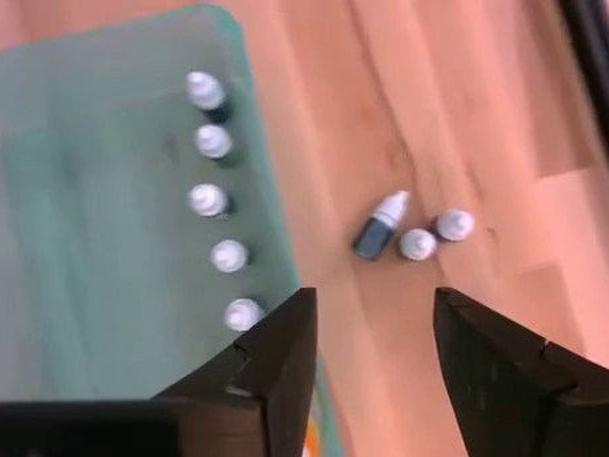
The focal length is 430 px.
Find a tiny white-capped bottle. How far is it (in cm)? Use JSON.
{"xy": [231, 255], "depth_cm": 23.6}
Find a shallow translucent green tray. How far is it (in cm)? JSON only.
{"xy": [73, 293], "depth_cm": 27.3}
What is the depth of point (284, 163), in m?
0.28
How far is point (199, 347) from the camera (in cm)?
27.3
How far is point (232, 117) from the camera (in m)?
0.28
